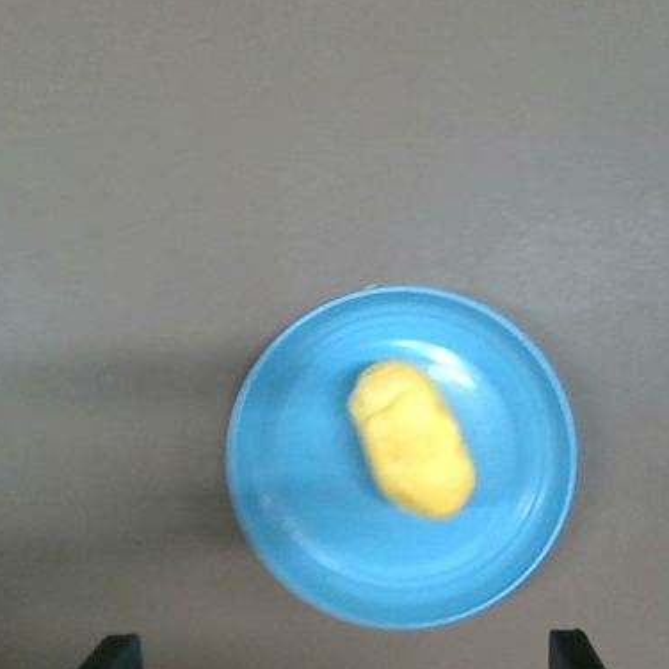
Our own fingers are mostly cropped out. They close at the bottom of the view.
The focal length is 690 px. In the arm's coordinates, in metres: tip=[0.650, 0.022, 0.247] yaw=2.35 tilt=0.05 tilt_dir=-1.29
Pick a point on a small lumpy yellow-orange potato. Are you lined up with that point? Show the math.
Small lumpy yellow-orange potato: at (417, 454)
Going straight down, the gripper lands at: (386, 473)
Error right in the picture ≈ 0.017 m
Error up in the picture ≈ 0.010 m
Picture right, in the arm's axes = (cos(yaw), sin(yaw)) = (cos(2.35), sin(2.35)) = (-0.703, 0.711)
Picture up, in the arm's axes = (-sin(yaw), cos(yaw)) = (-0.711, -0.703)
Move = error right × picture right + error up × picture up = 0.017 × (-0.703, 0.711) + 0.010 × (-0.711, -0.703) = (-0.019, 0.005) m
New position = tip + move = (0.650, 0.022) + (-0.019, 0.005) = (0.631, 0.027) m
Distance to move = √((-0.019)² + 0.005²) = 0.01965 m
Lined up (within 0.02 m)? 0.01965 < 0.02, so yes
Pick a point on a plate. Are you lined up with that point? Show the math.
Plate: at (362, 559)
Going straight down, the gripper lands at: (386, 473)
Error right in the picture ≈ -0.017 m
Error up in the picture ≈ -0.061 m
Picture right, in the arm's axes = (cos(yaw), sin(yaw)) = (cos(2.35), sin(2.35)) = (-0.703, 0.711)
Picture up, in the arm's axes = (-sin(yaw), cos(yaw)) = (-0.711, -0.703)
Move = error right × picture right + error up × picture up = -0.017 × (-0.703, 0.711) + (-0.061) × (-0.711, -0.703) = (0.055, 0.031) m
New position = tip + move = (0.650, 0.022) + (0.055, 0.031) = (0.705, 0.053) m
Distance to move = √(0.055² + 0.031²) = 0.063 m
Lined up (within 0.02 m)? 0.063 ≥ 0.02, so no
